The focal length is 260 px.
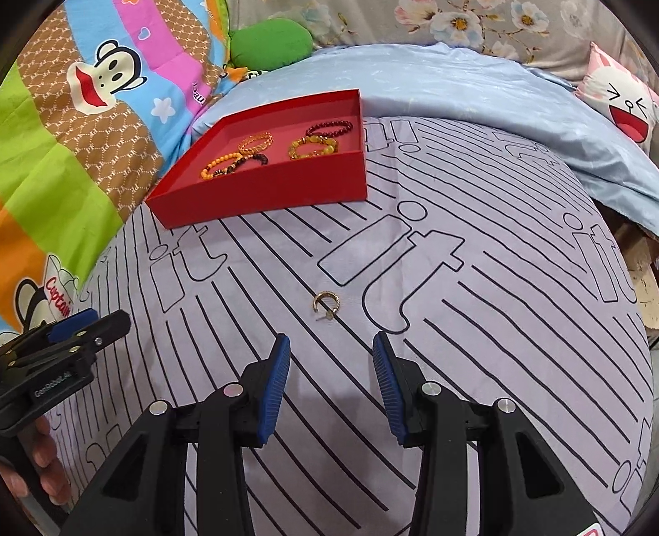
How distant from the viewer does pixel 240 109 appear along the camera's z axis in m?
0.410

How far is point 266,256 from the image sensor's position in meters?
0.204

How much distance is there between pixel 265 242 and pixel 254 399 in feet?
0.511

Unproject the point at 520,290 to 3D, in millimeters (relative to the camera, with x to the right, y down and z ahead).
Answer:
(131, 14, 143)

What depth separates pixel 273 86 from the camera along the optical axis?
0.493 meters

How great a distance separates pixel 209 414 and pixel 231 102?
614 mm

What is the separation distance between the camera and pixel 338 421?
0.402ft

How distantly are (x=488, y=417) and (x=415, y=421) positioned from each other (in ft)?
0.088

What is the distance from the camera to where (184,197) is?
0.225 meters

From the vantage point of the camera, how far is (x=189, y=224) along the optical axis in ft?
0.845

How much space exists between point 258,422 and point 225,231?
0.205m

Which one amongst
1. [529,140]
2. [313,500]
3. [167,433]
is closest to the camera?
[167,433]

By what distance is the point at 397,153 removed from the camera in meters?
0.268

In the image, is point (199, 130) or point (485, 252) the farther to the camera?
point (199, 130)

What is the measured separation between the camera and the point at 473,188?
0.213 metres

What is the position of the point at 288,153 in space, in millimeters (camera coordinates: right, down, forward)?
(-54, -150, 313)

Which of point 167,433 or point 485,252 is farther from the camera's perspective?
point 485,252

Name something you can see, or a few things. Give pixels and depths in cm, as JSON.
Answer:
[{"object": "striped bedsheet", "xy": [475, 256], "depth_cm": 16.7}]
